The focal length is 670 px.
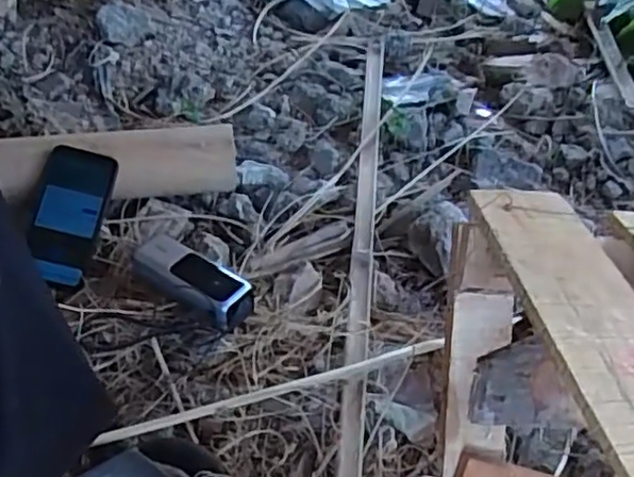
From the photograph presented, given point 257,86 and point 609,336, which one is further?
point 257,86

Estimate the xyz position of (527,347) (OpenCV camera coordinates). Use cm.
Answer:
(15.4, 8.0, 49.2)

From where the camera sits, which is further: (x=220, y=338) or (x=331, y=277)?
(x=331, y=277)

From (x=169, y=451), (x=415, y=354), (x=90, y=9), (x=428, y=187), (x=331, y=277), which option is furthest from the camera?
(x=90, y=9)

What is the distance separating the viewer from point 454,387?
491 millimetres

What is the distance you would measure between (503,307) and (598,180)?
0.608 meters

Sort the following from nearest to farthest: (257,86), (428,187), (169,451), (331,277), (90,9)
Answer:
1. (169,451)
2. (331,277)
3. (428,187)
4. (257,86)
5. (90,9)

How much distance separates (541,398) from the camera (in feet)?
1.632

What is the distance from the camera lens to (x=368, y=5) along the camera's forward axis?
136.1 centimetres

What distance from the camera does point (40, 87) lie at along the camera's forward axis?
43.83 inches

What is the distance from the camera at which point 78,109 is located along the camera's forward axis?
3.501ft

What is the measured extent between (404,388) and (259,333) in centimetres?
17.6

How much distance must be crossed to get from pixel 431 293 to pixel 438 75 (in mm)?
505

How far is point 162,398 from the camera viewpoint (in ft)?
2.330

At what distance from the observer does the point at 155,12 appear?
1325 millimetres

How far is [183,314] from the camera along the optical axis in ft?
2.518

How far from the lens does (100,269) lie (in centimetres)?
84.0

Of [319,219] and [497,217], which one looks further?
[319,219]

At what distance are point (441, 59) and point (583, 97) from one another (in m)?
0.276

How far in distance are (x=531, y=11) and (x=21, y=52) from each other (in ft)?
3.387

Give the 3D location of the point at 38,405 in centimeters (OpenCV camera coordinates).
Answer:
(-18.9, 11.3, 45.5)

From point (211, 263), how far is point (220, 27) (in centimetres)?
70.0

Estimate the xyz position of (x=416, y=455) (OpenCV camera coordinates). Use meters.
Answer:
(0.102, 0.222, 0.688)
